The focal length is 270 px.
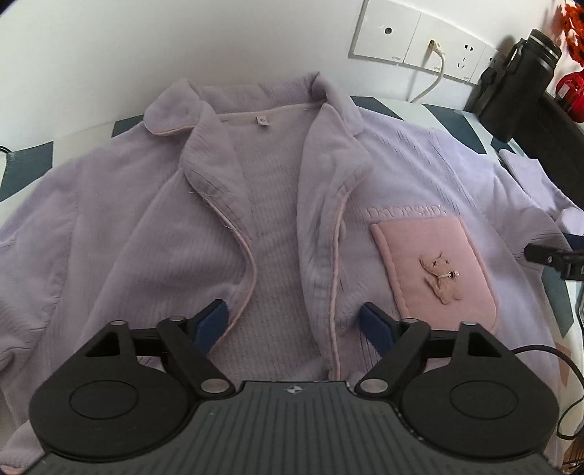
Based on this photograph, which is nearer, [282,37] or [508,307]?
[508,307]

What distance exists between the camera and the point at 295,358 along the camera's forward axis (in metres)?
0.154

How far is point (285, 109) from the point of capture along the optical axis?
0.270 m

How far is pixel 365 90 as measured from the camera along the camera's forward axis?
0.345 meters

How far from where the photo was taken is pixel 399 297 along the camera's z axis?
0.176 meters

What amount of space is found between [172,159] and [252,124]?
0.089 meters

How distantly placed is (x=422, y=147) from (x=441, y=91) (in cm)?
20.8

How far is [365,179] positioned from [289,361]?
161mm

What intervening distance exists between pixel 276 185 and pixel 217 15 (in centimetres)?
19.9

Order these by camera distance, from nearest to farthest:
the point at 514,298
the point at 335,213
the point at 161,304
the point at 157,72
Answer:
the point at 161,304 → the point at 335,213 → the point at 514,298 → the point at 157,72

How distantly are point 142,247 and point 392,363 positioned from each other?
15.4 cm

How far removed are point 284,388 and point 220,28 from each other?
0.311 m

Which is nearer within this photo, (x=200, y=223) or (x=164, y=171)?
(x=200, y=223)

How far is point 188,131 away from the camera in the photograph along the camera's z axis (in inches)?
8.44

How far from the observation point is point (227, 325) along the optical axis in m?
0.151

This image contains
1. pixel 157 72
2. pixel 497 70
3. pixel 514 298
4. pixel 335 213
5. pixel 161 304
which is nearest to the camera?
pixel 161 304

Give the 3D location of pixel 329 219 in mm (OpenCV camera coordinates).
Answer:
(22, -13, 168)

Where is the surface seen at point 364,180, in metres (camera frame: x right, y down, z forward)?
(0.061, -0.052, 0.229)

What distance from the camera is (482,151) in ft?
1.139

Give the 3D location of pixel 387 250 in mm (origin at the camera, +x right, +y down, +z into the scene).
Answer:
(70, 7, 195)

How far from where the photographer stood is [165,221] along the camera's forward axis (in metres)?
0.168

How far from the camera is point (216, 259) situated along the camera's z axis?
0.167 m

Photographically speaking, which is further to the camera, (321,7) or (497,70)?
(497,70)
